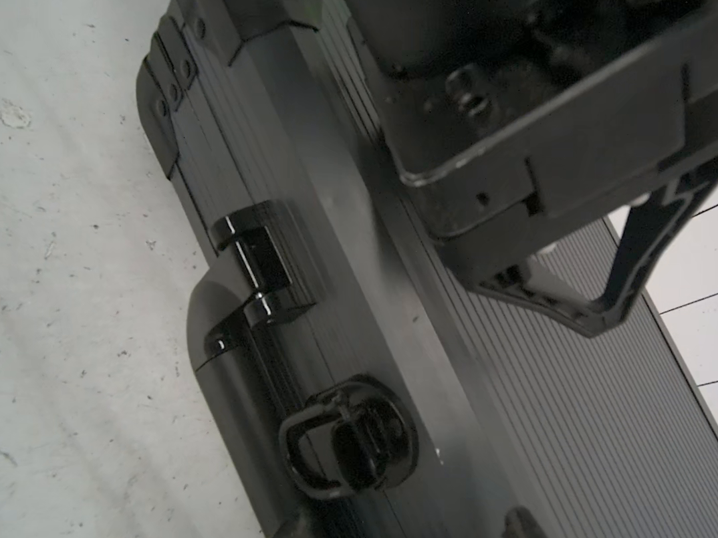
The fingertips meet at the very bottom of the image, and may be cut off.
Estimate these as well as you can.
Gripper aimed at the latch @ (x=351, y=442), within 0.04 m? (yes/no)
yes

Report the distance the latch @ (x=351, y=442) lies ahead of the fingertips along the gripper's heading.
0.034 m.

